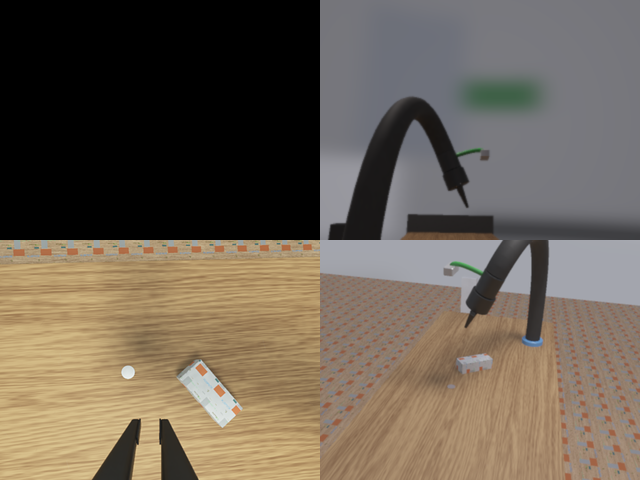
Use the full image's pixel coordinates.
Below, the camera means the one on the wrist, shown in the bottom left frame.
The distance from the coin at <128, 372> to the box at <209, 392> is 0.16 meters.
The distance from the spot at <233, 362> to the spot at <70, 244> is 1.34 meters.
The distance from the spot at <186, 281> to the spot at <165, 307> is 0.07 meters.
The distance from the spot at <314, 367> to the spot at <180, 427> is 0.32 meters.
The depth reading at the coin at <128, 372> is 0.35 meters.
